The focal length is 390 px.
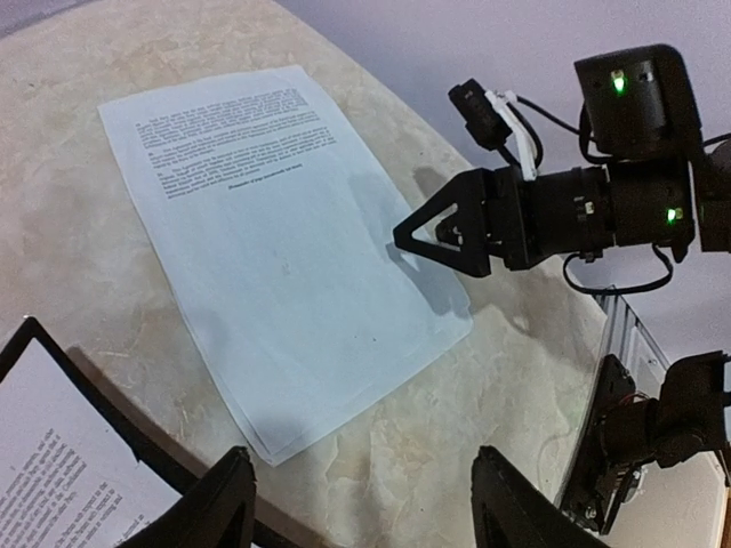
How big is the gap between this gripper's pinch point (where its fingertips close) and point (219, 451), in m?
0.145

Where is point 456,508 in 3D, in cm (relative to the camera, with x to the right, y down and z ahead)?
(6.8, 17.5, 24.1)

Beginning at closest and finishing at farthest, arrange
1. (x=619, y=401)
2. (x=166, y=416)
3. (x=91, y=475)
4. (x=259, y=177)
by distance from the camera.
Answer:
(x=91, y=475), (x=166, y=416), (x=259, y=177), (x=619, y=401)

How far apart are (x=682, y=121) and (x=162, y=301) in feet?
1.063

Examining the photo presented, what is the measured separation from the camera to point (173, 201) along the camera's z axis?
25.0cm

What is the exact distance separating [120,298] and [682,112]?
0.345 meters

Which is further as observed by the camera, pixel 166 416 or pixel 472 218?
pixel 472 218

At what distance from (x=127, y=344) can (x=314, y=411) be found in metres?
0.123

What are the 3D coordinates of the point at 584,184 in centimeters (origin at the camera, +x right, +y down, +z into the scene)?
(13.7, -5.2, 21.0)

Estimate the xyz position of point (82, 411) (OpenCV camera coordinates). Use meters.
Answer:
(-0.119, 0.061, 0.129)

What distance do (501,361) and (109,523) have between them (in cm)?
30.7

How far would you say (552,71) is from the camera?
1.125ft

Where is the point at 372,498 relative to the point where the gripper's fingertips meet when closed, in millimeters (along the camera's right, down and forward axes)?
(7, 97, 130)

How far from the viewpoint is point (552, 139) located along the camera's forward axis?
0.386 m

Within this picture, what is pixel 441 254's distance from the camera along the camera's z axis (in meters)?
0.255

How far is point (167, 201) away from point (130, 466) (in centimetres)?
18.1

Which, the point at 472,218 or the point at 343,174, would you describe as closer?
the point at 472,218

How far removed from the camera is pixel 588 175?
209mm

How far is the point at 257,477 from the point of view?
200 millimetres

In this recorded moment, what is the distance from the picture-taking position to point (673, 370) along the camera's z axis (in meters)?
0.268

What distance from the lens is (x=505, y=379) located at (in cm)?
31.1

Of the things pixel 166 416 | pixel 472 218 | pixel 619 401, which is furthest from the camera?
pixel 619 401

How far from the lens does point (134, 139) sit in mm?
255

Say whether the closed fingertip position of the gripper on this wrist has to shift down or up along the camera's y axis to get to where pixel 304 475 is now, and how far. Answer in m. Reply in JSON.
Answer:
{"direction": "down", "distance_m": 0.073}

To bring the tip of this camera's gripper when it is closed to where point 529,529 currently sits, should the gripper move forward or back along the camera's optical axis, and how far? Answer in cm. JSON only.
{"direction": "back", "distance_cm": 3.6}

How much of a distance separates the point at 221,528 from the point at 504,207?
214mm

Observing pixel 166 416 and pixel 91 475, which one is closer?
pixel 91 475
